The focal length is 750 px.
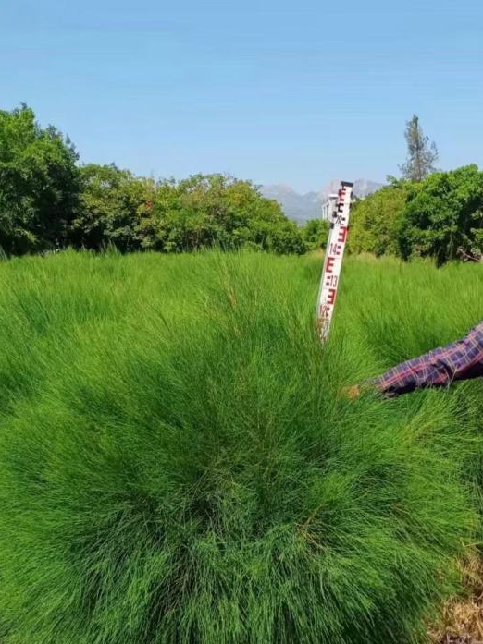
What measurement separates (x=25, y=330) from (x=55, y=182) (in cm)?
2337

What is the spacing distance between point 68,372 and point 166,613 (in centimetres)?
87

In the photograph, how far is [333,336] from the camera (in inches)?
96.4

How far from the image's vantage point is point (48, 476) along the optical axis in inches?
81.9

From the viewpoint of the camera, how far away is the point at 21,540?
2.10 m

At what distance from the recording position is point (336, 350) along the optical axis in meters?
2.31

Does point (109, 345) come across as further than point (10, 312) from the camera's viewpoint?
No

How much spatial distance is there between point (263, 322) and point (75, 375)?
0.61 m

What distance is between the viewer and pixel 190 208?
23.8m

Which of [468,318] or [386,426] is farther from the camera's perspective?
[468,318]

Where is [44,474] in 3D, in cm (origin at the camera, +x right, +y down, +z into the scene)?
(-56, 43, 211)

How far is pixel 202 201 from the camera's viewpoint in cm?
2554

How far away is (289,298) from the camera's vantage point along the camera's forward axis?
2.59 meters

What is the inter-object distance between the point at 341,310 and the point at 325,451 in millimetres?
2351

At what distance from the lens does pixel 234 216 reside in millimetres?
25182

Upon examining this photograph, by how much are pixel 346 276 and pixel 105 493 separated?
5744mm

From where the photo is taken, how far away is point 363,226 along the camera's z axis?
35.5 metres

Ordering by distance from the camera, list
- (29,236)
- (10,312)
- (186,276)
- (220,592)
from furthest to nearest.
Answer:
(29,236), (186,276), (10,312), (220,592)

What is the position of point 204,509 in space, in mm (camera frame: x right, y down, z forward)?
(-101, 507, 2000)

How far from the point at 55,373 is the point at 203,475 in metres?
0.84

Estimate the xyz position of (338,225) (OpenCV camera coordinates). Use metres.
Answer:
(0.35, -0.34, 2.73)

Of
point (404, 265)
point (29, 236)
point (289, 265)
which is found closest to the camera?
point (289, 265)

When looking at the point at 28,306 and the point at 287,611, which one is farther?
the point at 28,306
